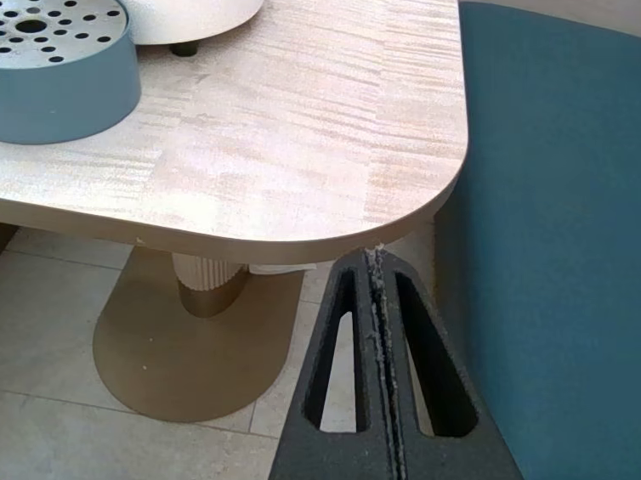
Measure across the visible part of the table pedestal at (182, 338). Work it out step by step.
True span ≈ 38.6 cm
Edges: (97, 325), (286, 354)
Apparent span = √((286 - 97)² + (354 - 325)²) = 191 px
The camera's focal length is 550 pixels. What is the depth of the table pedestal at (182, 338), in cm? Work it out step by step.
Distance = focal length · true span / apparent span = 550 · 38.6 / 191 = 111.2 cm
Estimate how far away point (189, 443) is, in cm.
98.4
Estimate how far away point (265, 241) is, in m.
0.308
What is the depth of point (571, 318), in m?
0.713
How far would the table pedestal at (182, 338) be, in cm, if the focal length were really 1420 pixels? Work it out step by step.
Distance = focal length · true span / apparent span = 1420 · 38.6 / 191 = 287.0 cm
